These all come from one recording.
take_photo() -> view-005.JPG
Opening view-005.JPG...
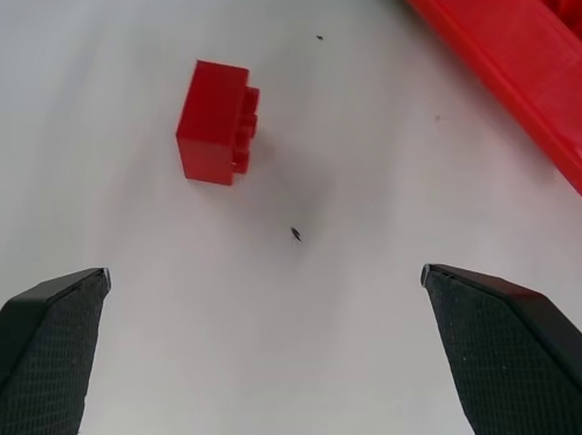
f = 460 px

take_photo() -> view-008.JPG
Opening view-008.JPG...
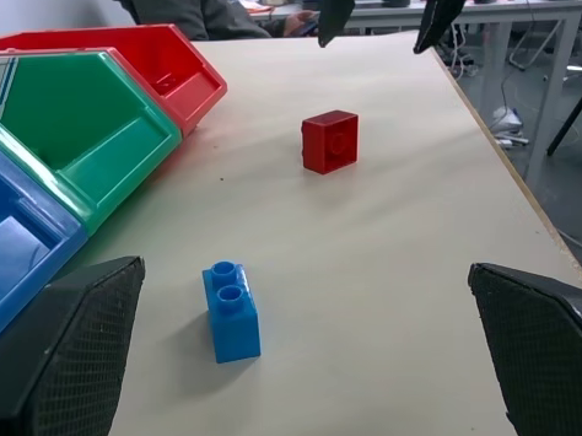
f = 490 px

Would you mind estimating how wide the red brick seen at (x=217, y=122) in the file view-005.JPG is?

1.0 inches

